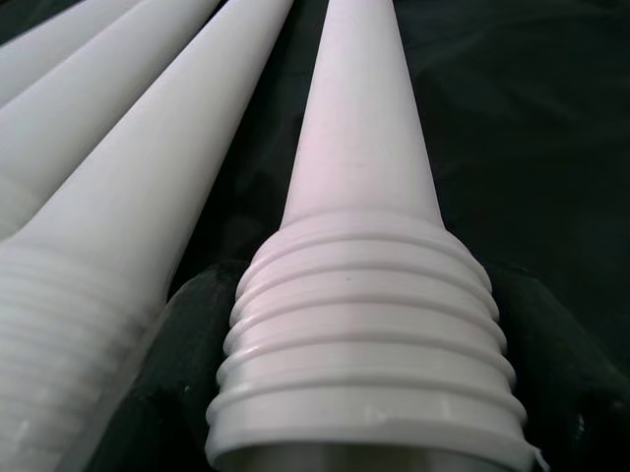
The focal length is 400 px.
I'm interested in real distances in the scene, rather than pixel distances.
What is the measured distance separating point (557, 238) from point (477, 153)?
0.043 meters

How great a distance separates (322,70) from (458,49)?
10.5cm

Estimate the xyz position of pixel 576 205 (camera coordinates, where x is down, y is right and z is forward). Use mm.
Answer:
(-8, 79, 119)

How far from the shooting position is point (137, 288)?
0.269ft

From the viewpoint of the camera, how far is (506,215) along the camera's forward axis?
0.118 metres

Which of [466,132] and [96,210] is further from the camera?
[466,132]

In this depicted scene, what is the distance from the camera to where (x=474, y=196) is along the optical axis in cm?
12.5

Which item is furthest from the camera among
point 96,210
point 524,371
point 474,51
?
point 474,51

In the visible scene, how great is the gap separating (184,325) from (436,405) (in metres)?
0.039

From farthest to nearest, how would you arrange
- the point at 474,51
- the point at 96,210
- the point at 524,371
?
the point at 474,51
the point at 96,210
the point at 524,371

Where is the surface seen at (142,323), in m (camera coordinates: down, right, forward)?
(0.018, -0.034, 0.078)

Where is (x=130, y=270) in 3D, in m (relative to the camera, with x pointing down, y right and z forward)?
(0.009, -0.039, 0.084)

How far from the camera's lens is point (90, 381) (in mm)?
69

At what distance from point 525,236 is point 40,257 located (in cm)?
11.9

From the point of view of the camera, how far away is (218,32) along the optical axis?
17.1cm

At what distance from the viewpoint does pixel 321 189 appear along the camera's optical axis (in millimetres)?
83

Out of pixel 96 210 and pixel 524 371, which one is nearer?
pixel 524 371

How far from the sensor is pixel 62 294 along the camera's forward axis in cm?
7.4

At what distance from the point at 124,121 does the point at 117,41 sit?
0.066 metres

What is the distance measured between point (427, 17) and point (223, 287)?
0.740ft

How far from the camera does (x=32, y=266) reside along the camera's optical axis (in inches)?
3.04

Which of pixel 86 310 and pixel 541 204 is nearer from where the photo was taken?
pixel 86 310

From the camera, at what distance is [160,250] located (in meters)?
0.094
